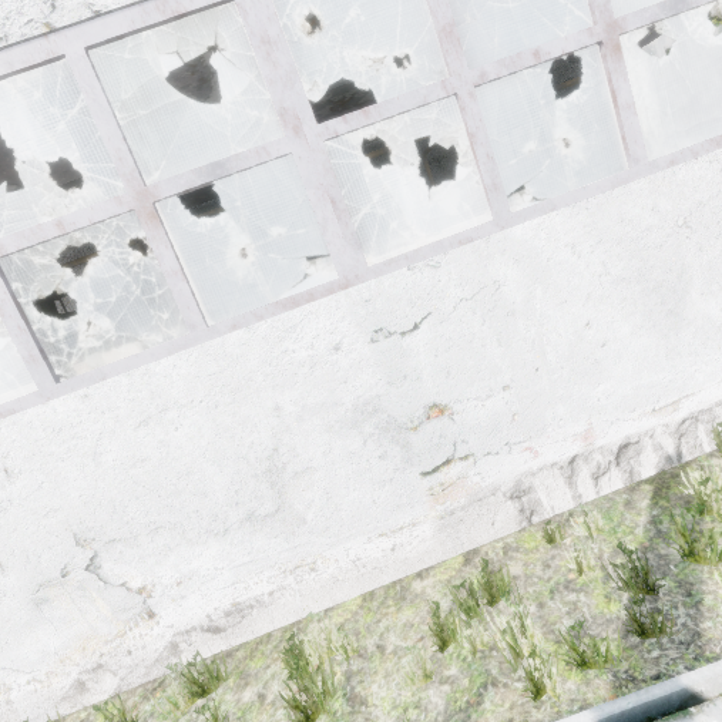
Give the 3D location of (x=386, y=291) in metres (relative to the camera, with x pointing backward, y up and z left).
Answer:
(-3.79, 0.60, -0.22)

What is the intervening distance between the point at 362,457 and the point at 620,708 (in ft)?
7.54

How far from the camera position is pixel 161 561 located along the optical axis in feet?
13.7

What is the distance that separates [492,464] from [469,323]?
134 centimetres

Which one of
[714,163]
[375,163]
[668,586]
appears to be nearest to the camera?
[668,586]

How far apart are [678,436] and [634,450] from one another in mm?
456

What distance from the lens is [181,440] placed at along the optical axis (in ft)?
12.9

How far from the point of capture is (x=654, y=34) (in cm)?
1012

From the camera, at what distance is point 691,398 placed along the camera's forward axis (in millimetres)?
4277

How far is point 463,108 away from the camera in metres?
3.54

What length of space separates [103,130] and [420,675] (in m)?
4.61

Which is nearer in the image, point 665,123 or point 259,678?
point 259,678

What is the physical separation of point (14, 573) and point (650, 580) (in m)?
5.03

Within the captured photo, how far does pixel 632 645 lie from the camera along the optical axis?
10.2ft

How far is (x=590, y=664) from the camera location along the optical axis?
3049mm

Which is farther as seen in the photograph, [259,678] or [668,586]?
[259,678]

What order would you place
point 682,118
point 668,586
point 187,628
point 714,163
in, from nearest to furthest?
point 668,586
point 714,163
point 187,628
point 682,118

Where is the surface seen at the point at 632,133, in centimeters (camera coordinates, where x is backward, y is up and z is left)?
(-370, 195, -232)

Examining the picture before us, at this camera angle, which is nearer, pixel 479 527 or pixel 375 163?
pixel 479 527

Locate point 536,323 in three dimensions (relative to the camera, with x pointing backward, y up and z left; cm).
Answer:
(-397, 34, -155)

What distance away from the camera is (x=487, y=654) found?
11.2 feet

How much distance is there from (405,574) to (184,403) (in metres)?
2.56

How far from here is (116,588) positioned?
4.20m
